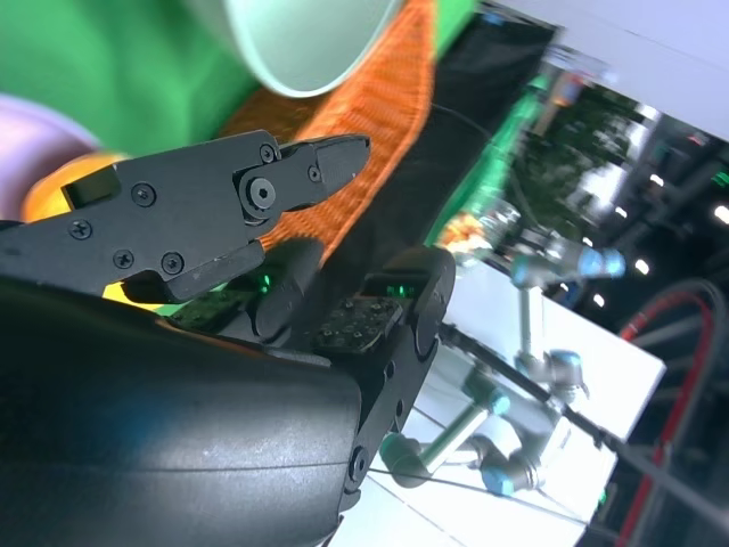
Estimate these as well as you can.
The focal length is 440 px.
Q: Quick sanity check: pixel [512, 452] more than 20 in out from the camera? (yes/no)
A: Yes
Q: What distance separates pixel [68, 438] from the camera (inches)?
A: ~2.3 in
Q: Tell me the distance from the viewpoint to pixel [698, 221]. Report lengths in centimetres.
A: ~444.8 cm
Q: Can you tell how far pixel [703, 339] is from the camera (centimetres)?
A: ~363.6 cm
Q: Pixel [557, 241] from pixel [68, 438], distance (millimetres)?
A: ~1212 mm
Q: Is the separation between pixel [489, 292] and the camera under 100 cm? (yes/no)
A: No
